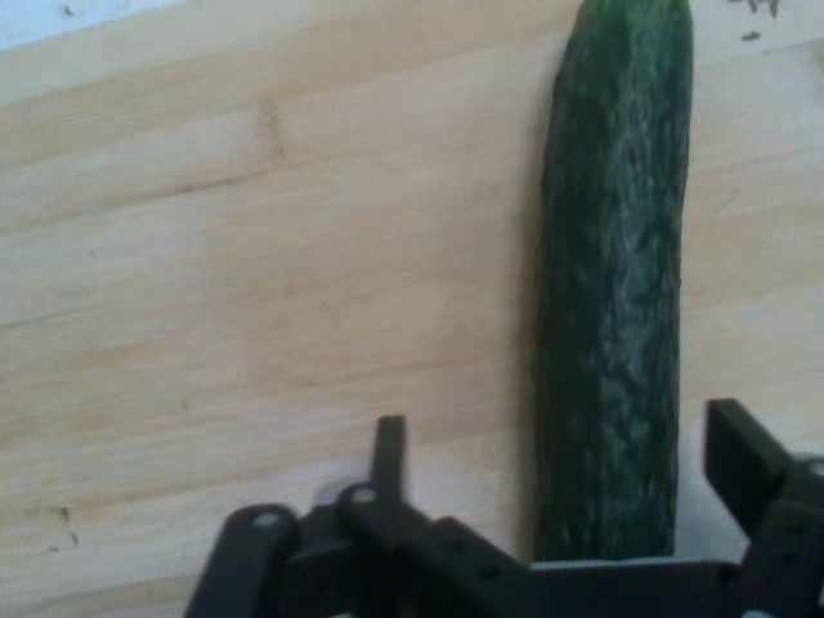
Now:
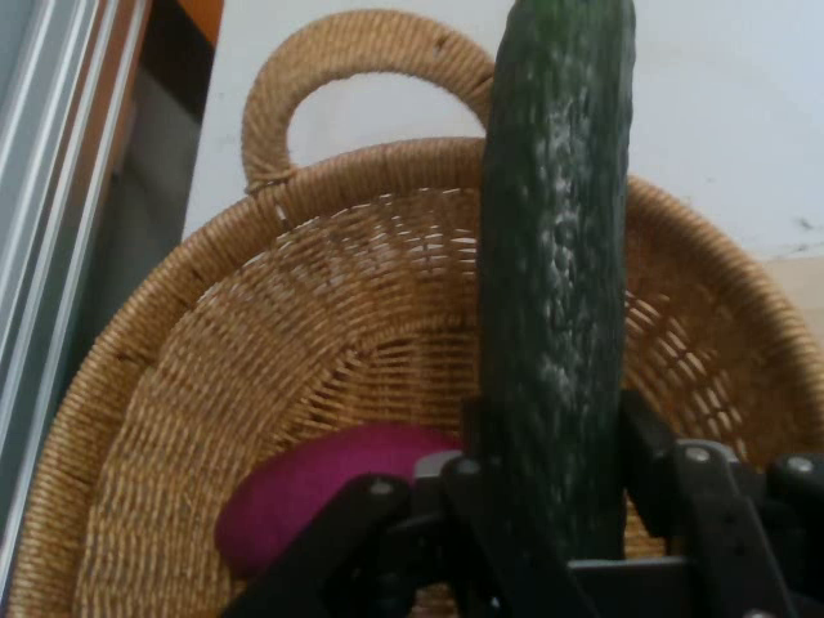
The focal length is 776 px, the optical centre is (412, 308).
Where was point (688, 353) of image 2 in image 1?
out of view
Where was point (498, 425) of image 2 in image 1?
moved
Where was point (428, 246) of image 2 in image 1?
out of view
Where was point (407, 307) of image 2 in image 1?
out of view
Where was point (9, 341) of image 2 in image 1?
out of view
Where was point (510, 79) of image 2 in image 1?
moved
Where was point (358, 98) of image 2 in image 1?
out of view
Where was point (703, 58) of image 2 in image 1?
out of view
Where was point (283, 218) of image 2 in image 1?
out of view
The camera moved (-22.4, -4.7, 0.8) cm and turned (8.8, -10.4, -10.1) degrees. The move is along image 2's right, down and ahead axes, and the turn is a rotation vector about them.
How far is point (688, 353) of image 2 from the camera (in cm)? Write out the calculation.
In image 1: out of view, so can't triangulate
Depth ≈ 26.7 cm
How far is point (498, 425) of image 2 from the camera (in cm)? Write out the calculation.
In image 1: it moved, so can't triangulate
Depth ≈ 16.3 cm
